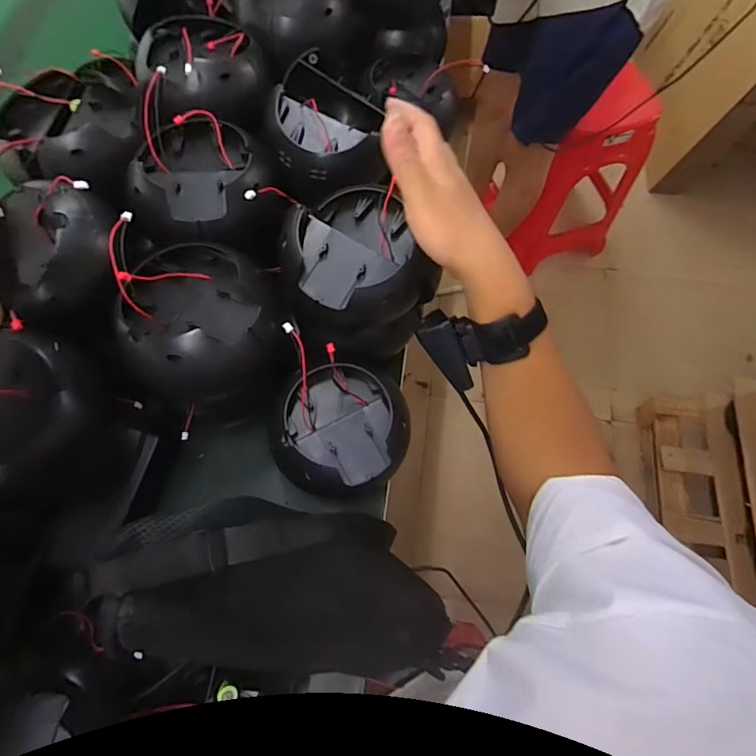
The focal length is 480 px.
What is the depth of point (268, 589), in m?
0.351
